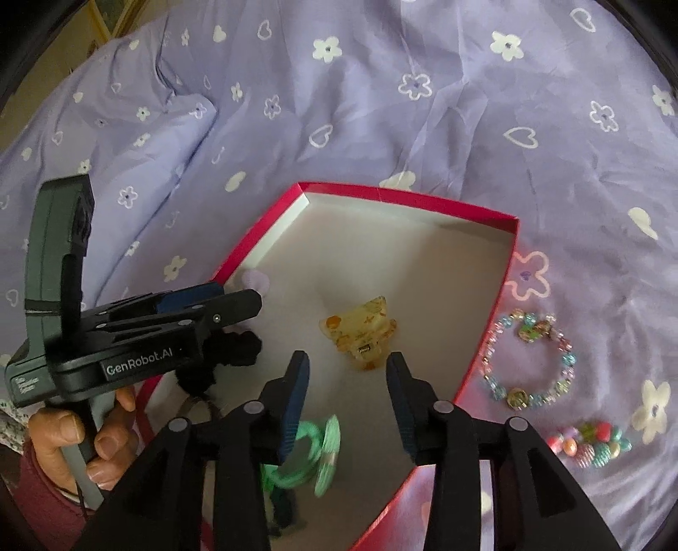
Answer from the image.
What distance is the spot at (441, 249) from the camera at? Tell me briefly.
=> The camera is separated from the spot at (441, 249) by 7.0 inches.
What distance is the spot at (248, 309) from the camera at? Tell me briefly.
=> The camera is separated from the spot at (248, 309) by 6.3 inches.
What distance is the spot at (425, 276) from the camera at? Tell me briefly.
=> The camera is separated from the spot at (425, 276) by 6.8 inches.
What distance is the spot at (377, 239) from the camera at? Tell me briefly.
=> The camera is separated from the spot at (377, 239) by 8.1 inches.
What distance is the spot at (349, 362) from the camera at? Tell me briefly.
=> The camera is separated from the spot at (349, 362) by 6.3 inches.
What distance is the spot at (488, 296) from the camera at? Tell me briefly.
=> The camera is separated from the spot at (488, 296) by 5.8 inches.
